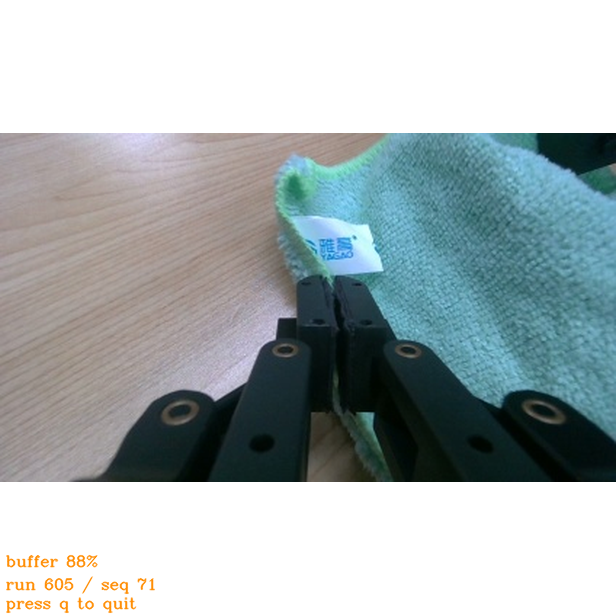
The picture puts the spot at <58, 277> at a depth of 11 cm.
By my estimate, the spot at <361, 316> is 8 cm from the camera.
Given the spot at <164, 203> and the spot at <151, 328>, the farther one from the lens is the spot at <164, 203>.
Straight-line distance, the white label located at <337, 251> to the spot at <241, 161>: 8 cm.
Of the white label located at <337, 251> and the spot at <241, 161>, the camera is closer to the white label located at <337, 251>.
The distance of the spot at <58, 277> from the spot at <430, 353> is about 13 cm.
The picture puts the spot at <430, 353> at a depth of 7 cm.
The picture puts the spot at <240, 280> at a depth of 12 cm.
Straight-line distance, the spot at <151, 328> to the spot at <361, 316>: 7 cm.
